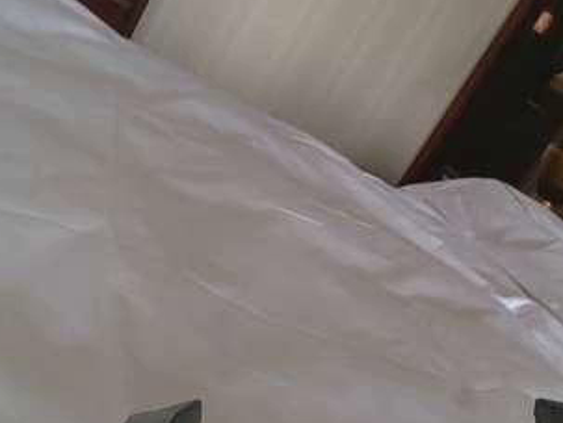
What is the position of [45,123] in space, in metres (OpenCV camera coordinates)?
(-0.213, -0.079, 0.686)

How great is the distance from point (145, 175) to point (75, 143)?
70 mm

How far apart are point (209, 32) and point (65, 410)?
3.031 m

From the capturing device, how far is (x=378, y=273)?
2.835 feet

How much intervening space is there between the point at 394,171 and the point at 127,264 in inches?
130.78

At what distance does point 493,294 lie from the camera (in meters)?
1.113

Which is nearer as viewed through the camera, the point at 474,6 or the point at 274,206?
the point at 274,206

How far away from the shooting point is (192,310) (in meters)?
0.522

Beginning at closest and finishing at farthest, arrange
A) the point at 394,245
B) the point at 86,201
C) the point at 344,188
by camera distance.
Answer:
the point at 86,201 < the point at 394,245 < the point at 344,188

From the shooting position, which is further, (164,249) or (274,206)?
(274,206)

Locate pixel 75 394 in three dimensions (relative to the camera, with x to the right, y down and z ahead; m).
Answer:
(-0.103, 0.092, 0.371)

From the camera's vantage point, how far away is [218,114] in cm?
109.4

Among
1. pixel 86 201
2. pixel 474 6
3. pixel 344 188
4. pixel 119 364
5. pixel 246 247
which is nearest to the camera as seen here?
pixel 119 364

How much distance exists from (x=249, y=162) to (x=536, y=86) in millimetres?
2936

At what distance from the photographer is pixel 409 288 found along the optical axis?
0.873m

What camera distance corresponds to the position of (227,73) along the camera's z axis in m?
3.345

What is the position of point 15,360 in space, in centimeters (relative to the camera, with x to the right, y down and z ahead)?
(-13.3, 7.6, 37.4)

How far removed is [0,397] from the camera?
342 millimetres

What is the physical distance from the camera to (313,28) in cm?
335.2

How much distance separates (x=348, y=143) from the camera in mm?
3630

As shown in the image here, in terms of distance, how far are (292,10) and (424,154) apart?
977 millimetres

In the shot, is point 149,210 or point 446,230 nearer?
point 149,210

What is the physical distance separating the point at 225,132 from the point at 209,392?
2.066 ft
